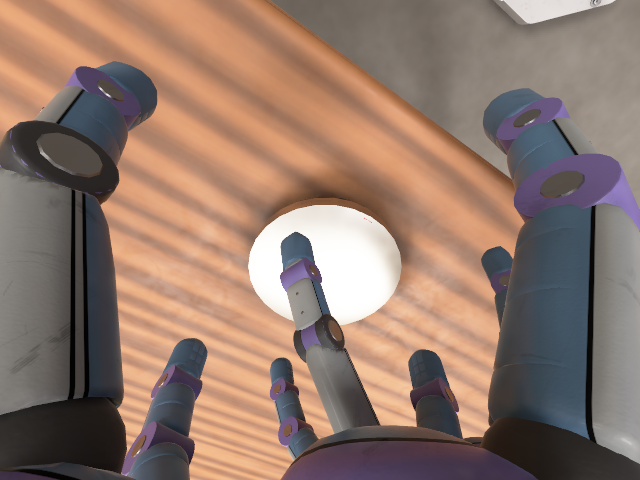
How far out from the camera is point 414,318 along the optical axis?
1.335 ft

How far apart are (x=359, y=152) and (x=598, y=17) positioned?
107.6cm

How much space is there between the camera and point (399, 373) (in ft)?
1.535

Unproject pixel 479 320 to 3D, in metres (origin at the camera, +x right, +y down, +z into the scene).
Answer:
(0.207, 0.104, 0.408)

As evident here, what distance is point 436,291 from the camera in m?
0.382

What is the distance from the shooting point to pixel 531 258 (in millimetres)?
67

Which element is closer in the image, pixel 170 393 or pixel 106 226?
pixel 106 226

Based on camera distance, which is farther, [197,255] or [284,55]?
[197,255]

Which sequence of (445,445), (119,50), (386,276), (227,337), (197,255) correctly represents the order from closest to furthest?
(445,445) < (119,50) < (386,276) < (197,255) < (227,337)

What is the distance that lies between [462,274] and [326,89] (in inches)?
10.00

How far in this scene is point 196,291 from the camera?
386 mm

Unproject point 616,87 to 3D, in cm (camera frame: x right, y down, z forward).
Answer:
(90.7, -46.6, 96.3)

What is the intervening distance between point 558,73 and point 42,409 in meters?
1.286

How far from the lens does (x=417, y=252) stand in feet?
1.155

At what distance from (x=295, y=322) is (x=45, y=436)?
0.473ft

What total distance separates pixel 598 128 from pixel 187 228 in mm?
1305

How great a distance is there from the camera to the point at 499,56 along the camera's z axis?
0.922 metres

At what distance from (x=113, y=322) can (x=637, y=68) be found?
1417mm

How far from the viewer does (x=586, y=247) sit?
0.061 m

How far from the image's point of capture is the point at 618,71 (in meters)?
0.940

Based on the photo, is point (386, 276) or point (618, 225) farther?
point (386, 276)

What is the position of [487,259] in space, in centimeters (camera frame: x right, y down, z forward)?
(12.8, 1.5, 24.1)

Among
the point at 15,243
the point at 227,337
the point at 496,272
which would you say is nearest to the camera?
the point at 15,243
